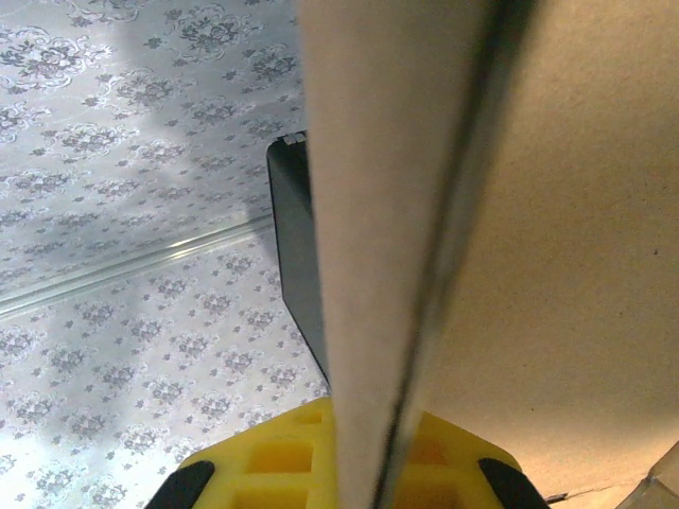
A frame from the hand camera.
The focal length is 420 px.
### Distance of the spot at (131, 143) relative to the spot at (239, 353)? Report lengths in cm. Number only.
43.9

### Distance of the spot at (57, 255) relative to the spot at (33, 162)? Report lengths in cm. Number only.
26.2

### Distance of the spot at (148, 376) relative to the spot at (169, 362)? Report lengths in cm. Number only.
4.1

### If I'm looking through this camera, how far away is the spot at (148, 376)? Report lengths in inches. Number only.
28.3

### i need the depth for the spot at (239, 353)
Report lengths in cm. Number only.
76.4

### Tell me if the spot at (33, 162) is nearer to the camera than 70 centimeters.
Yes

